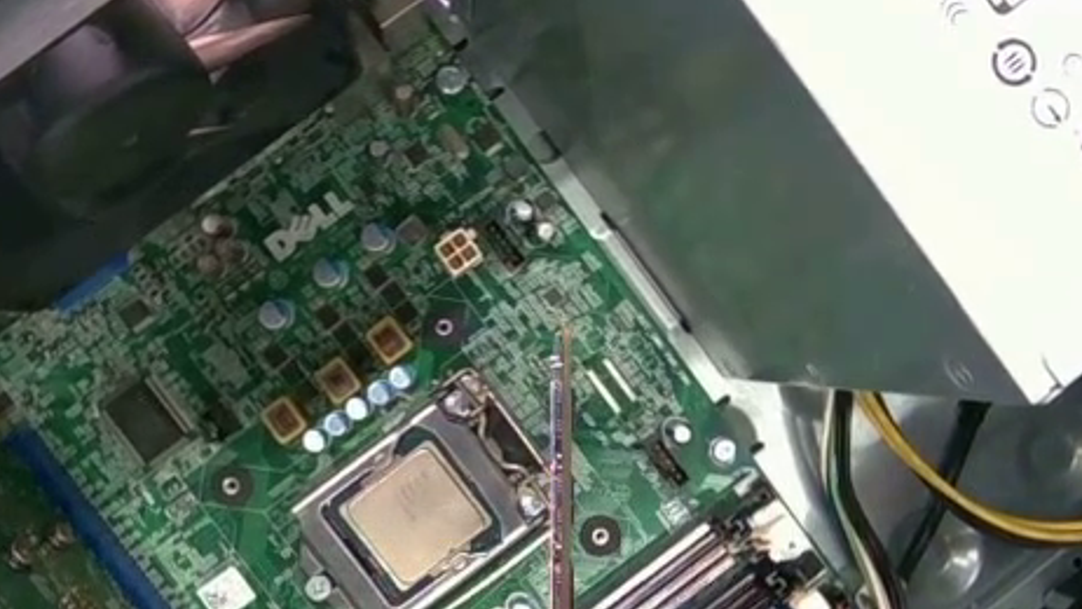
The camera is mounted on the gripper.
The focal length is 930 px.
- Is the processor socket seen at column 422, row 514's width bigger than 7 cm? (yes/no)
= No
- how long is the thing, the processor socket seen at column 422, row 514
Report lengths in cm. Just the number.
= 6.7
